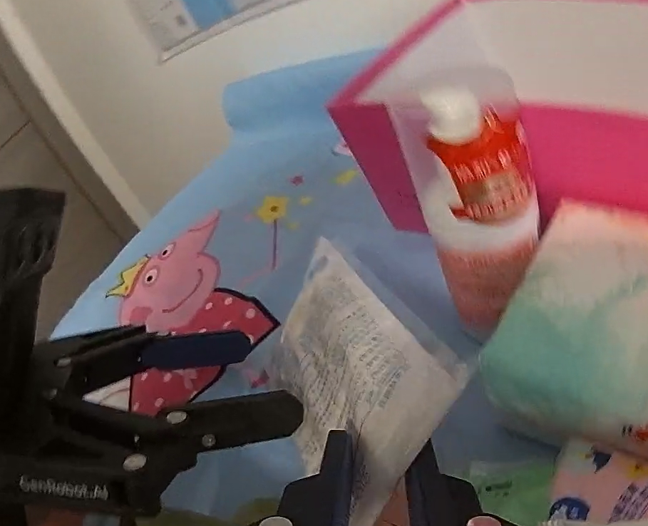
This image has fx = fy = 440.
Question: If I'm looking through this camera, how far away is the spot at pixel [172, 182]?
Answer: 43.3 in

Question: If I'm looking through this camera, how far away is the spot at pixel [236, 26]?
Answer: 20.8 in

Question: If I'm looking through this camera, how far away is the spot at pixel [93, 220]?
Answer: 51.9 in

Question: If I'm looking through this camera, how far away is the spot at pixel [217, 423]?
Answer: 5.6 in

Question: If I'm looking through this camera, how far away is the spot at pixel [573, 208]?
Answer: 6.1 in

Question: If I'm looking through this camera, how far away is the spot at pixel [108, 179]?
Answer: 52.5 in

